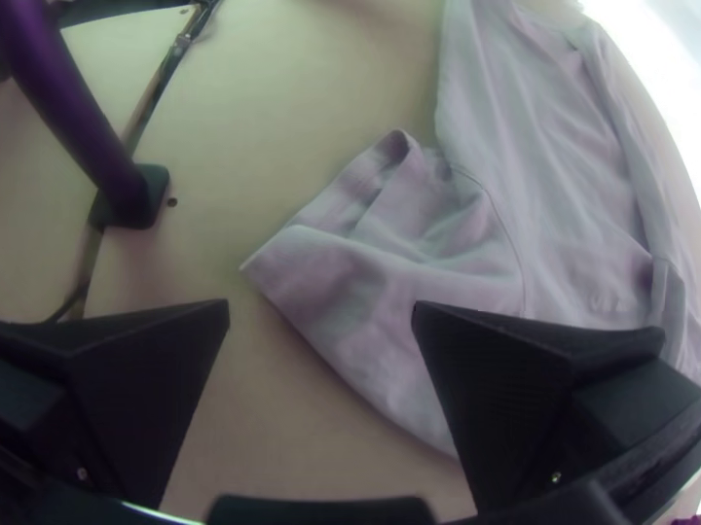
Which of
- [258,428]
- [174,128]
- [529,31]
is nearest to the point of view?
[258,428]

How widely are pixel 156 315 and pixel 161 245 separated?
0.13 metres

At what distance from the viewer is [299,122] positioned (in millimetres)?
222

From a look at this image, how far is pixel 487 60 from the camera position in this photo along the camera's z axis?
286 mm

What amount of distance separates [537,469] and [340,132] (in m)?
0.22

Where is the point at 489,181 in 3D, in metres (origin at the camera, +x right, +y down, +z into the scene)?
(0.093, -0.051, 0.203)

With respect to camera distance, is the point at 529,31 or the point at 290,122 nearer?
the point at 290,122

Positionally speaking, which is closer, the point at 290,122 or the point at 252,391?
the point at 252,391

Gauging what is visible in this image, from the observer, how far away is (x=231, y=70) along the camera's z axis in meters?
0.23

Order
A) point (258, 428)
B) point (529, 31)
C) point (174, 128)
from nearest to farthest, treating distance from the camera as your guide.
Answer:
point (258, 428) < point (174, 128) < point (529, 31)

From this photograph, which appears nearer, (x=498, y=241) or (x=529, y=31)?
(x=498, y=241)

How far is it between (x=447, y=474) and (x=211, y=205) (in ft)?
0.72

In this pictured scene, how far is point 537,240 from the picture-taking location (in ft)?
0.69

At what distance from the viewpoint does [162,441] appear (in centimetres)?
6.6

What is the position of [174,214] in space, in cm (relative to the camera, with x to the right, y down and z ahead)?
(-10.9, -2.8, 18.6)

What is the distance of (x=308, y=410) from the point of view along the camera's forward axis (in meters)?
0.17

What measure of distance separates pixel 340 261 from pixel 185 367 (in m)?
0.11

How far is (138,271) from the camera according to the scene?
6.76 inches

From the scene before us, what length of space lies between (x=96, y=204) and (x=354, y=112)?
0.652 ft

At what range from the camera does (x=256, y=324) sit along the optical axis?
0.17 meters

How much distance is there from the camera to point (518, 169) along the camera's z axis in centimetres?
23.5

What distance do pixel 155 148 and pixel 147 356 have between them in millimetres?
194

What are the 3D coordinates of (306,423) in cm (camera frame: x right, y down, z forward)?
(-2.2, 8.7, 16.3)
